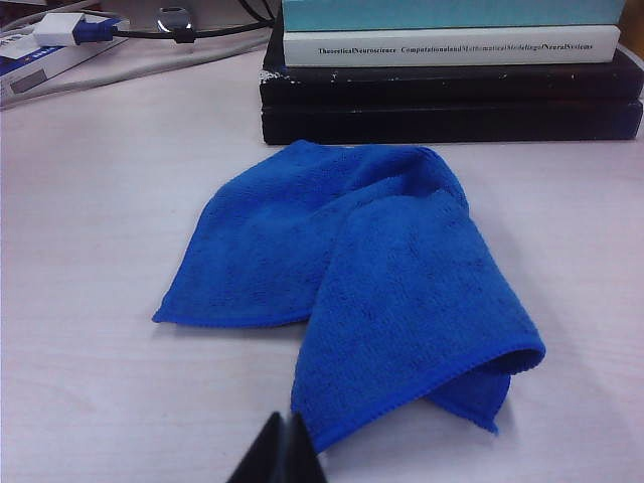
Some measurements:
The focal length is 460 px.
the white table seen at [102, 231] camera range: 0.298 m
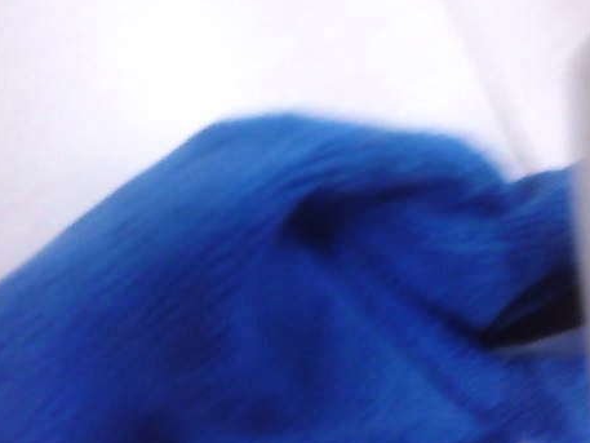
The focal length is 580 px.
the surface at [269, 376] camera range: 0.134 m
